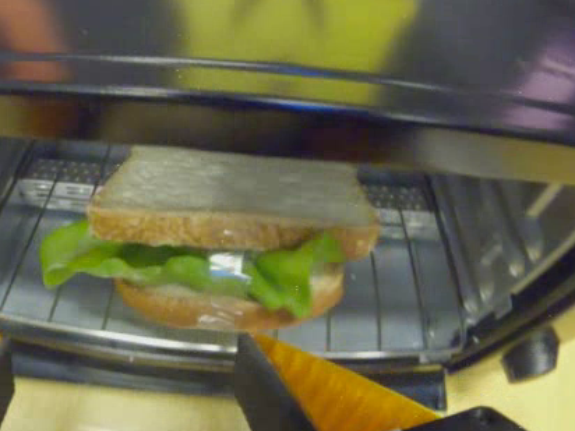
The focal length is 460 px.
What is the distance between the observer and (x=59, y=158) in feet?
0.774

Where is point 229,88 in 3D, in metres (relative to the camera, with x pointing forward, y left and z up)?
(0.092, 0.011, 0.030)

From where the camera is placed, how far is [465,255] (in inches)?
9.57

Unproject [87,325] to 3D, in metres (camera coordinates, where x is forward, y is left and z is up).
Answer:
(0.197, 0.093, -0.063)

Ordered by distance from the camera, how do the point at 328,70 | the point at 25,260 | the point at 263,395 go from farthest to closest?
the point at 25,260 > the point at 263,395 > the point at 328,70

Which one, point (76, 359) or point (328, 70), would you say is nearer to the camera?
point (328, 70)

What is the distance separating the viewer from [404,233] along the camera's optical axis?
281 millimetres

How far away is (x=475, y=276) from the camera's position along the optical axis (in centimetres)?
23.1

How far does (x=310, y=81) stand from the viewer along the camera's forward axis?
99mm

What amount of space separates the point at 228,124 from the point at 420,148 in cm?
4.7

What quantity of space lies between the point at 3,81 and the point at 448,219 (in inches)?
9.77

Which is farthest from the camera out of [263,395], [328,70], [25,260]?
[25,260]

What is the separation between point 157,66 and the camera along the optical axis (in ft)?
0.305

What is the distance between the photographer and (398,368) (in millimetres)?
228

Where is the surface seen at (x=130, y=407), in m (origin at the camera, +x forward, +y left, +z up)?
(0.210, 0.073, -0.119)

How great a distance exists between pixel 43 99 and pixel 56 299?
15.3 cm

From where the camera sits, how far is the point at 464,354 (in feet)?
0.765

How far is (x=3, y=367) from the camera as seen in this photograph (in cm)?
11.2

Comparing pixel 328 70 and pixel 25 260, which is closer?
pixel 328 70

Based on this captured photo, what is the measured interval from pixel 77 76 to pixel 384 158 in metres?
0.075

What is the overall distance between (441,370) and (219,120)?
0.712 ft

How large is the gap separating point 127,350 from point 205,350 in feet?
0.123
